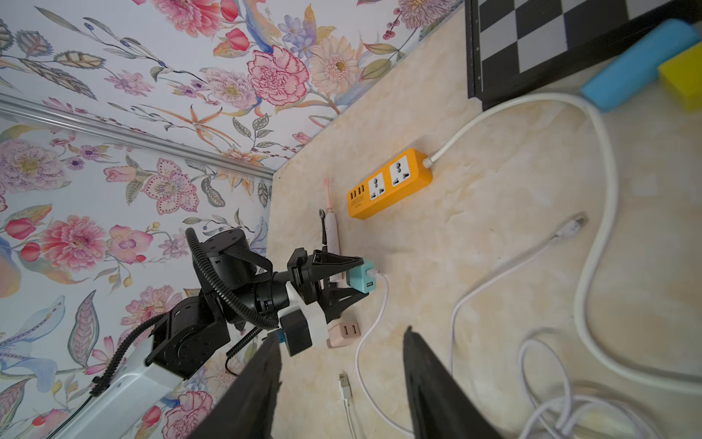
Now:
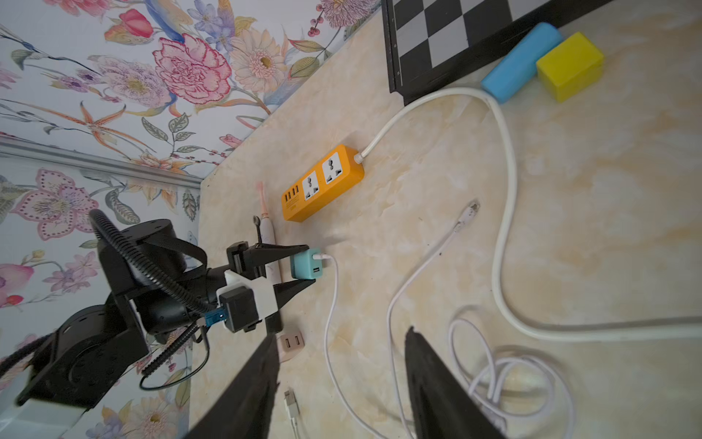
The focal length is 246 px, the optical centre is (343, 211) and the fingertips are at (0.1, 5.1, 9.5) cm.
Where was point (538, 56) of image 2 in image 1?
[662, 59]
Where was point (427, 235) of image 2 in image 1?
[499, 248]
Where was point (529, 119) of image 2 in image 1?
[641, 131]
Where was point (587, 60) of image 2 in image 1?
out of view
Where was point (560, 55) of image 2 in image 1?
[692, 59]
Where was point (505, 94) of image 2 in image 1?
[610, 102]
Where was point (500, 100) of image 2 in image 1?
[603, 108]
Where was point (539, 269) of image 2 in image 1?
[637, 301]
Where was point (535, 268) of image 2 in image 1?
[632, 300]
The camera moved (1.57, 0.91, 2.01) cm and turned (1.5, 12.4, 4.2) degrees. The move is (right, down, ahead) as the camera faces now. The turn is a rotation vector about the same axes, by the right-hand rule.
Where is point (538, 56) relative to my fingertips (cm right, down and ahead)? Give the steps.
Match in image 1: (662, 59)
Lens distortion: small
With the camera's turn undone = (662, 59) rotated by (-1.5, -12.4, -4.2) degrees = (538, 80)
Parallax in y = 80 − 56 = 24 px
Pixels from centre = 80 − 211 = -131 px
Depth = (focal length × move down − pixels from centre × move ahead) / parallax = (246 × 0.91 − (-131) × 2.01) / 24 = (223.86 − (-263.31)) / 24 = 487.17 / 24 = 20.3 cm
Right of the camera ≈ 16.3 cm
Down from the camera ≈ -11.9 cm
Offset = (right, down, depth) − fingertips = (16.3, -11.9, 20.3) − (0.1, 5.1, 9.5) = (16.2, -17.0, 10.8) cm
Would the fingertips close on that exact spot? no
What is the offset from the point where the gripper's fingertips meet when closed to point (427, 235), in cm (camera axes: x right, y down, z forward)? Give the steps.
Match in image 1: (499, 248)
Lens distortion: small
With the camera's turn undone = (499, 248) rotated by (-1.5, -12.4, -4.2) degrees = (435, 242)
Parallax in x = 435 − 427 = 8 px, too small to triangulate
Depth ≈ 27.8 cm
Right of the camera ≈ 9.6 cm
Down from the camera ≈ 2.6 cm
Offset = (right, down, depth) − fingertips = (9.6, 2.6, 27.8) − (0.1, 5.1, 9.5) = (9.5, -2.5, 18.3) cm
Would the fingertips close on that exact spot? no
